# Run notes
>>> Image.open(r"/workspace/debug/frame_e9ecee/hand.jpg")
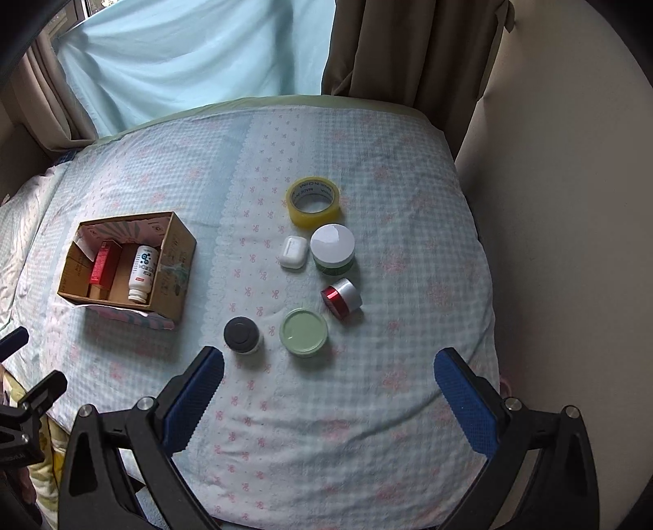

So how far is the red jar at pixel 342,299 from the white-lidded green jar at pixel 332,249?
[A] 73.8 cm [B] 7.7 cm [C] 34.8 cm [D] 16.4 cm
B
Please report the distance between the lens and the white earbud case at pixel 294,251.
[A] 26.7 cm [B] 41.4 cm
B
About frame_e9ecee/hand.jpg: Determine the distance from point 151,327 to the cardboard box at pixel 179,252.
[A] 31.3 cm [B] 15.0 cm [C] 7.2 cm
B
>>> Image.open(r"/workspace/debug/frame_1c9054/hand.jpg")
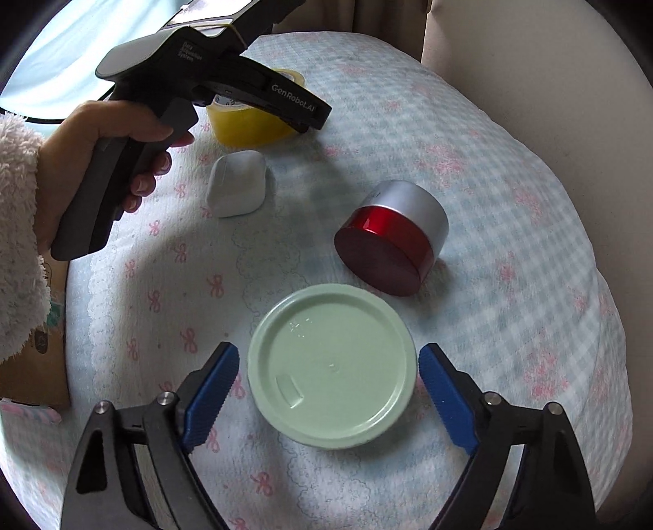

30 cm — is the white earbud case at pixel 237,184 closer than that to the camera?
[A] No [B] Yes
B
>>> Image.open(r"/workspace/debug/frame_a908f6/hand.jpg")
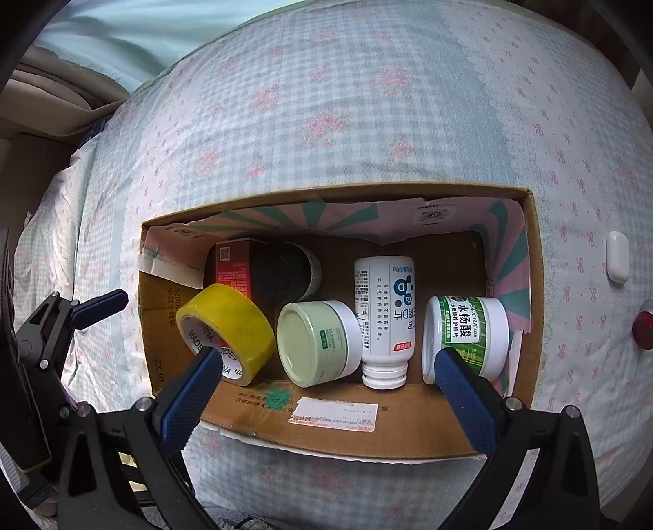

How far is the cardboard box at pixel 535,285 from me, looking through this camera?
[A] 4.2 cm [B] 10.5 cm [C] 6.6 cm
B
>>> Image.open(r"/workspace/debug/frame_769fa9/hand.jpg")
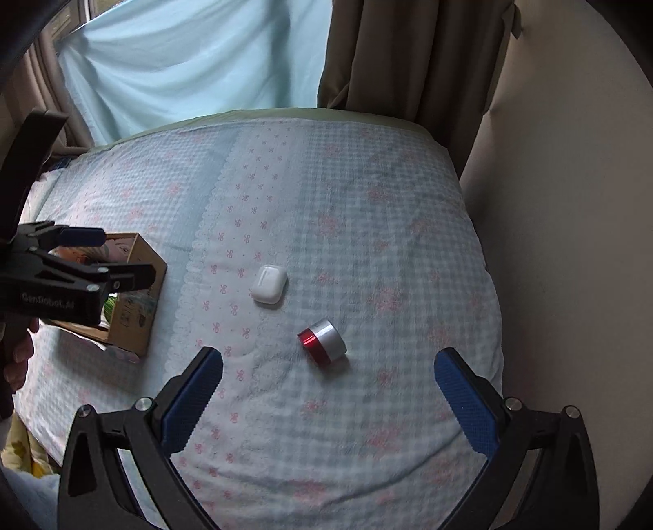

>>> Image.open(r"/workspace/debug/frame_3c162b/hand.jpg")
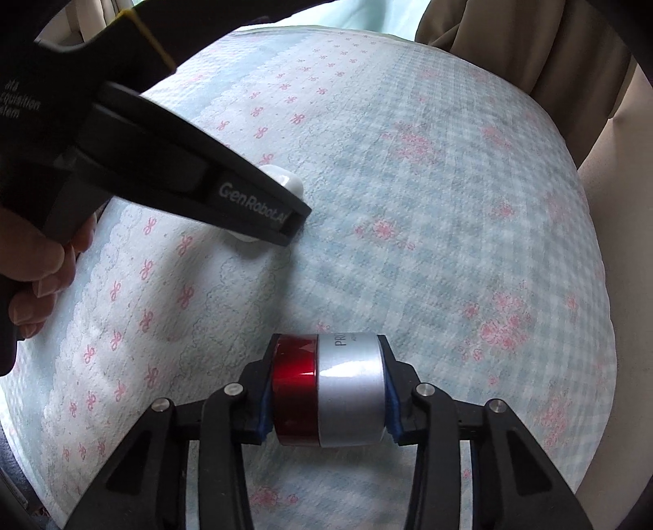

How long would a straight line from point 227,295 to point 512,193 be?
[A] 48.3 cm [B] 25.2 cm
B
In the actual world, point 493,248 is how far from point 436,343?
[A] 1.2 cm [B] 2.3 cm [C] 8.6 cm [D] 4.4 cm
C
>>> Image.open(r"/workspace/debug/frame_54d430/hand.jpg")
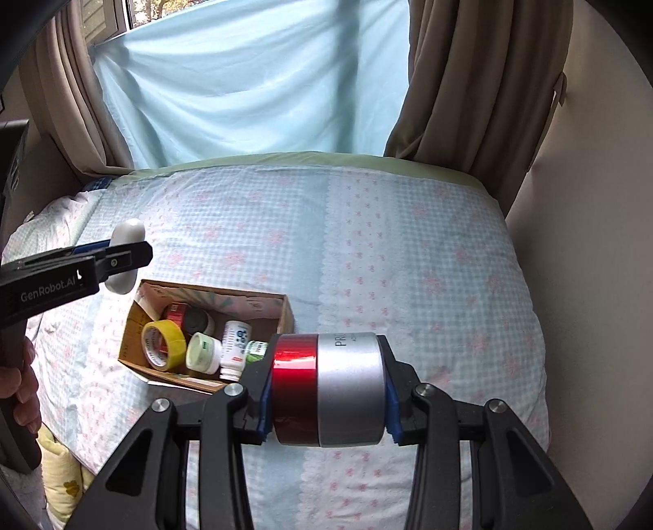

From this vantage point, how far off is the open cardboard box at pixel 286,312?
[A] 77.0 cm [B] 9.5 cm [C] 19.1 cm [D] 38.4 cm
D
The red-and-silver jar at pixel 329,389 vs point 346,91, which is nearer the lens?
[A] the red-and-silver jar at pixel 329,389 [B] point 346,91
A
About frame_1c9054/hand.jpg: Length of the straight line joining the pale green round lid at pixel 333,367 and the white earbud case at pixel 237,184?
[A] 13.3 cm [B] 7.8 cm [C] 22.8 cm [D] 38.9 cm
A
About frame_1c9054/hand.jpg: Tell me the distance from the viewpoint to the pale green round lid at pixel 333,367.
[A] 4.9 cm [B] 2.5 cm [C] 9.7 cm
C
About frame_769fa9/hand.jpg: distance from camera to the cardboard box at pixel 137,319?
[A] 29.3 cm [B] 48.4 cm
A
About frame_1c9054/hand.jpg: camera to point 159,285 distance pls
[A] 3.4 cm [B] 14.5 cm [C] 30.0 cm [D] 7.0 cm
B
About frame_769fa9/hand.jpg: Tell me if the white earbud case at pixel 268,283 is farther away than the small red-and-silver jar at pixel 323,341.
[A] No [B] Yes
B
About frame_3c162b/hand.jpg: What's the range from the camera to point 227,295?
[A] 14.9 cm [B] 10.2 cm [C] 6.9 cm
A
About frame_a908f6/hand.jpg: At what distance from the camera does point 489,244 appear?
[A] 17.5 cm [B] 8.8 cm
A
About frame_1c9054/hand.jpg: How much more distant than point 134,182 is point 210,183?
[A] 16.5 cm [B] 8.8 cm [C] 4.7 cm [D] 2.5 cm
C
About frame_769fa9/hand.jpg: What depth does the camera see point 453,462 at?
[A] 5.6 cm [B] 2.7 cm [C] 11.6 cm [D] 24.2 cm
D
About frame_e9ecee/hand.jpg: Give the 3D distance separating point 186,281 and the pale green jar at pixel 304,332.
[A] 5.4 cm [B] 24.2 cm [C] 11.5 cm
B
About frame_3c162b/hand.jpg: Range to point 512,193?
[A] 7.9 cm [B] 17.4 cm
B
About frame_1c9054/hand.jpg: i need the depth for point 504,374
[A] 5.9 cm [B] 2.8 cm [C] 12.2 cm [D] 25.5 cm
C
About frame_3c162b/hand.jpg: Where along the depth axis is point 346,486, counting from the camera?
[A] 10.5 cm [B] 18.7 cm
A
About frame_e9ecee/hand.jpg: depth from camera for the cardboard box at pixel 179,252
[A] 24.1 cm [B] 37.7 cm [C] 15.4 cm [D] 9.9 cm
B
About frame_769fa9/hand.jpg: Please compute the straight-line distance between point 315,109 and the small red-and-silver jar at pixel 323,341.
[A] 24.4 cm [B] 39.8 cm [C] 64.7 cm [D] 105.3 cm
C
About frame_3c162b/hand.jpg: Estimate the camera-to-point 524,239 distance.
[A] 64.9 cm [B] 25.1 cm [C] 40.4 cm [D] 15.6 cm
D
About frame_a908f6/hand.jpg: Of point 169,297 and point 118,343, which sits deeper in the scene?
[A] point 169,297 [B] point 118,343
B
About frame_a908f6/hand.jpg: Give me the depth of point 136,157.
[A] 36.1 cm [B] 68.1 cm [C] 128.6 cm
A
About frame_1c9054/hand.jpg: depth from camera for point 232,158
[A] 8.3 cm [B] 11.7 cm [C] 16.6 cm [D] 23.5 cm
C
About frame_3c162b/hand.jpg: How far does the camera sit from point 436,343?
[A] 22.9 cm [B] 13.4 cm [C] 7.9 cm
B
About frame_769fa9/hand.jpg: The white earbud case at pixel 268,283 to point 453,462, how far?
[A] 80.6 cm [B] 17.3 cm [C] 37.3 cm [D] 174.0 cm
C
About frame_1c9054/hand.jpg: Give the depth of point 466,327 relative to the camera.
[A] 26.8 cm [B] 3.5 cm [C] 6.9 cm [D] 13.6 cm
D
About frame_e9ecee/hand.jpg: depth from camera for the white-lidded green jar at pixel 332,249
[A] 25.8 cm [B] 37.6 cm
B
